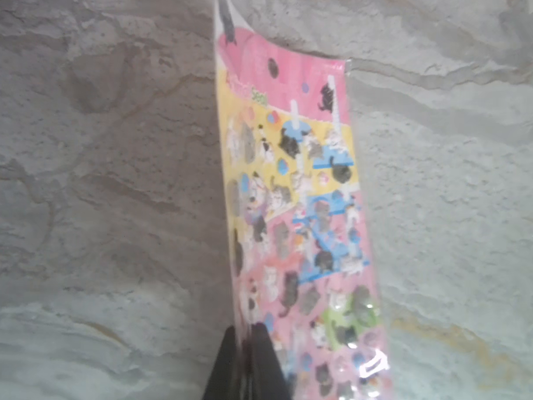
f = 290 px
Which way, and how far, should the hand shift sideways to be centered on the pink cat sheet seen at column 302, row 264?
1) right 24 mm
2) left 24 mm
1) right 24 mm
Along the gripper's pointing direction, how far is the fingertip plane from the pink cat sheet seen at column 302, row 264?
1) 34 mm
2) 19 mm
1) 34 mm
